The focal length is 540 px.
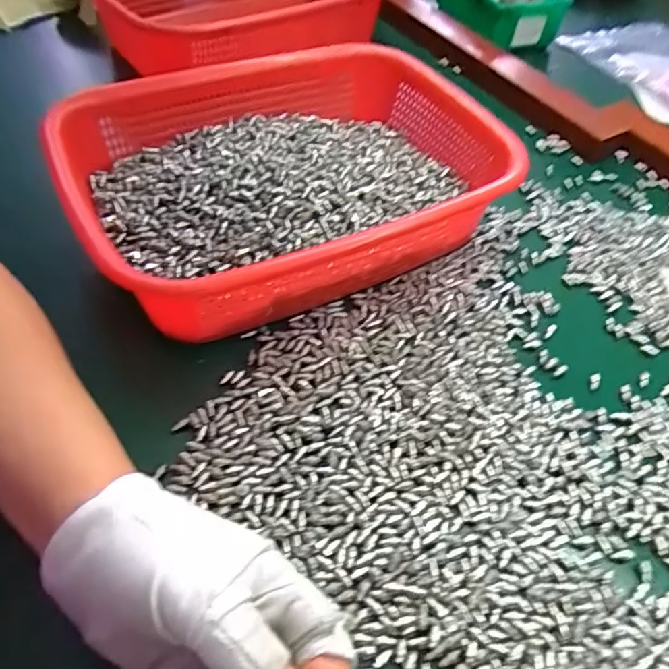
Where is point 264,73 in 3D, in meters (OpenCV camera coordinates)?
(-0.054, -0.200, 0.413)

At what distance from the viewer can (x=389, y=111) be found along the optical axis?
454 millimetres

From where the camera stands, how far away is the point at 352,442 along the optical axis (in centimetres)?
29.3

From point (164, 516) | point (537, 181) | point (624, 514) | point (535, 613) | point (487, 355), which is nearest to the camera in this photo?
point (164, 516)

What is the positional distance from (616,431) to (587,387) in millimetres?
32

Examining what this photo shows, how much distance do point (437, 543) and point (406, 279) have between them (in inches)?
7.01

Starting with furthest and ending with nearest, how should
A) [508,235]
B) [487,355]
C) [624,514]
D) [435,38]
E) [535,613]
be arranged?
[435,38] → [508,235] → [487,355] → [624,514] → [535,613]

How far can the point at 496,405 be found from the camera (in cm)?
31.4

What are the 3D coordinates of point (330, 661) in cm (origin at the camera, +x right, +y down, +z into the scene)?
(-0.1, 11.5, 18.9)

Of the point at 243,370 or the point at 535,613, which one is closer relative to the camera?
the point at 535,613

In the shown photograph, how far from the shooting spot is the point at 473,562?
0.855ft

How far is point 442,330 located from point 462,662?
0.610ft

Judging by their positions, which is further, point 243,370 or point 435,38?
point 435,38

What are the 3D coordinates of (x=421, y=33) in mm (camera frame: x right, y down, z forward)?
(91, -317, 567)

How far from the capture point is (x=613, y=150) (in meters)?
0.49

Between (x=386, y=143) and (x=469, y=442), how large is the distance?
0.26m

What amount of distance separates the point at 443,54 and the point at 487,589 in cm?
53.9

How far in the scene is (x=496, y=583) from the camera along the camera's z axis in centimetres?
25.5

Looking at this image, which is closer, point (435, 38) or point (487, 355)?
point (487, 355)

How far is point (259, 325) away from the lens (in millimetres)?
333

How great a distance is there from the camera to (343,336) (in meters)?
0.34

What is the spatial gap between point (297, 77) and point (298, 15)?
92 mm

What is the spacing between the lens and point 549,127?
0.51m
